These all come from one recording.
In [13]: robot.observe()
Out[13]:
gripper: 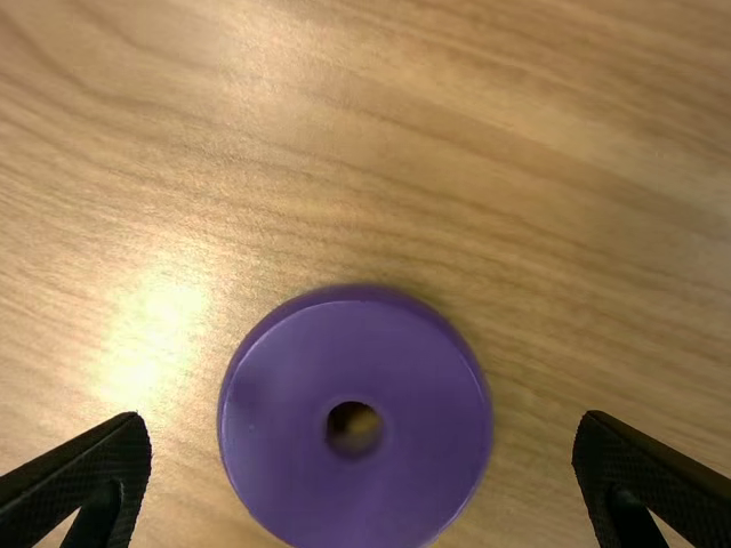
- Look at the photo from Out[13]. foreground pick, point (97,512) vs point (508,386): Point (97,512)
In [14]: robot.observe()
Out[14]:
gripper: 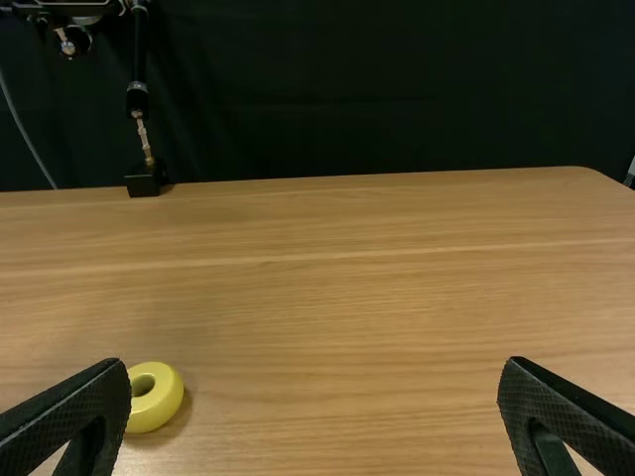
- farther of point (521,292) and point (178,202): Point (178,202)
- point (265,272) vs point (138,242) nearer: Point (265,272)
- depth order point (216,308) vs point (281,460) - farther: Point (216,308)
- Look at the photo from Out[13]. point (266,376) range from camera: 4.7 inches
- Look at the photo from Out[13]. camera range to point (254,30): 5.2 inches
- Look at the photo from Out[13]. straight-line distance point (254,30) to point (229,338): 3.7 inches
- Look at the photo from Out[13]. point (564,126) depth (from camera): 5.1 inches
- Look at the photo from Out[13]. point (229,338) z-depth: 5.4 inches
